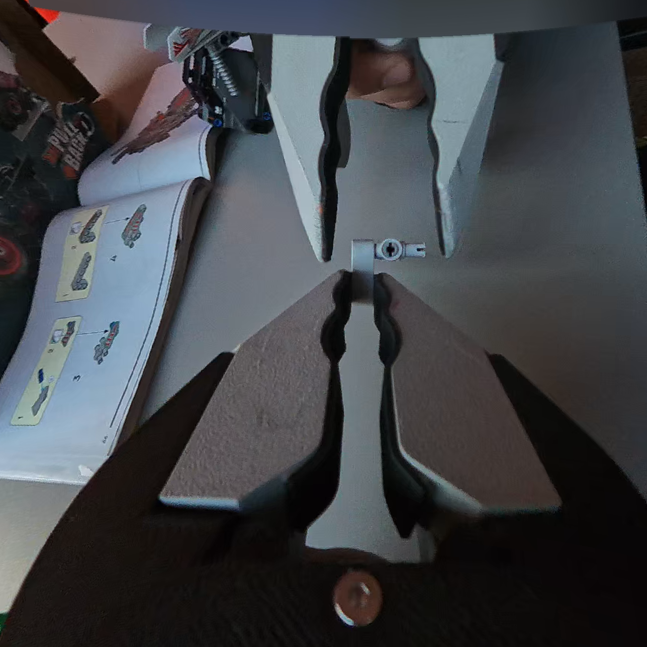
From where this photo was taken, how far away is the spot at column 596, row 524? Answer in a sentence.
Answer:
That's 2 inches.
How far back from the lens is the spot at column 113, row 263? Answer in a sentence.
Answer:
It's roughly 11 inches from the lens.
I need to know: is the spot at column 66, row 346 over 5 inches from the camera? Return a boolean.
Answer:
True
